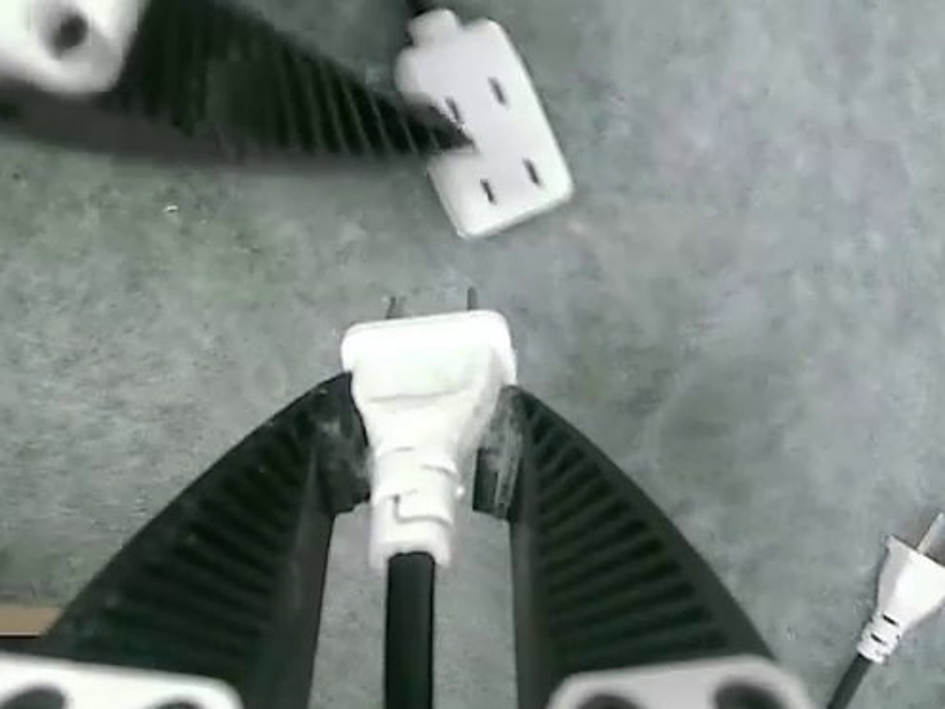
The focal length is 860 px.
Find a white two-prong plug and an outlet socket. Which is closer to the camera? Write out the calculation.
White two-prong plug: at (425, 361), depth ≈ 13.1 cm
Outlet socket: at (481, 147), depth ≈ 21.7 cm
Depths: 13.1 < 21.7
Answer: white two-prong plug
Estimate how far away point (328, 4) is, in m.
0.229
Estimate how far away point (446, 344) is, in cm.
13.3
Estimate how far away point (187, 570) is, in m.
0.091
